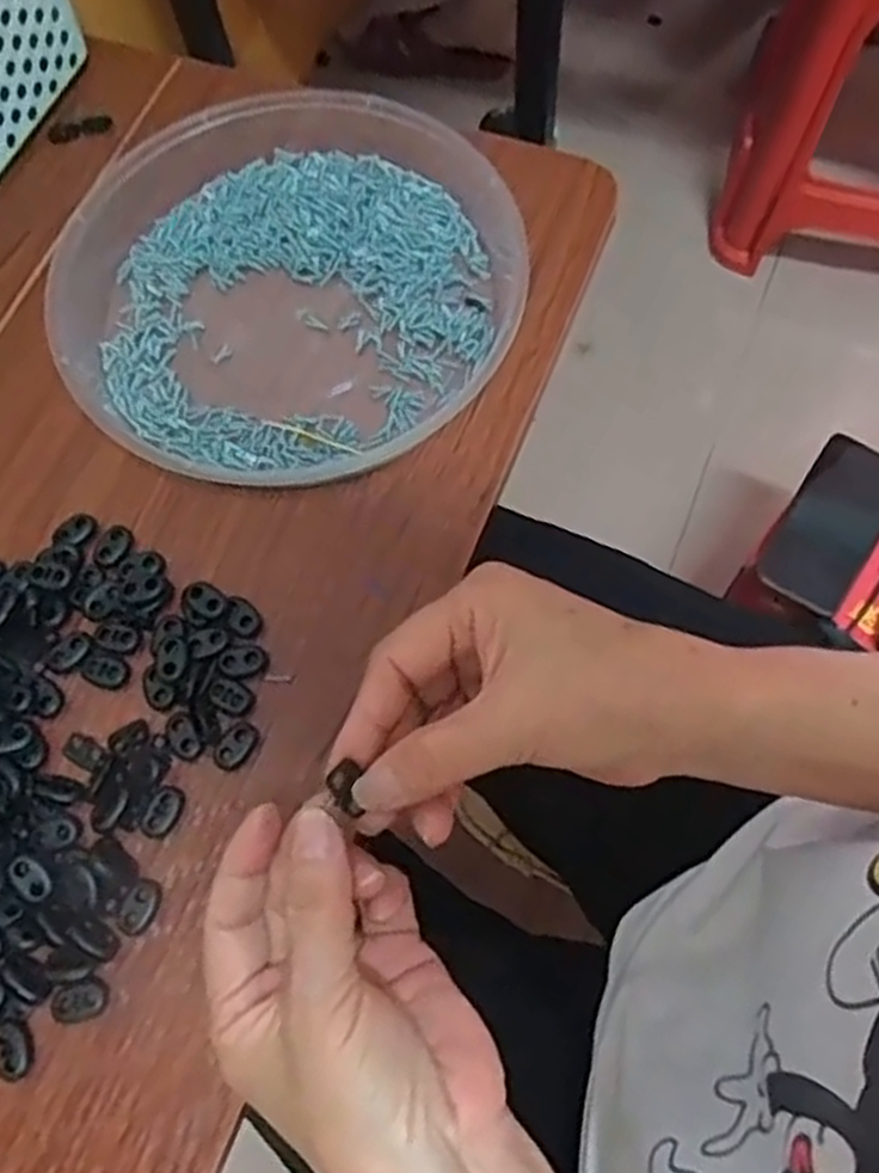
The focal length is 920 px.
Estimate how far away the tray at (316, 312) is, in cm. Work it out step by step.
Endpoints: (46, 287), (527, 287)
Physical span ≈ 24.8 cm
Apparent span = 527 − 46 = 481 px
Depth = focal length × physical span ÷ apparent span = 920 × 24.8 ÷ 481 = 47.4 cm
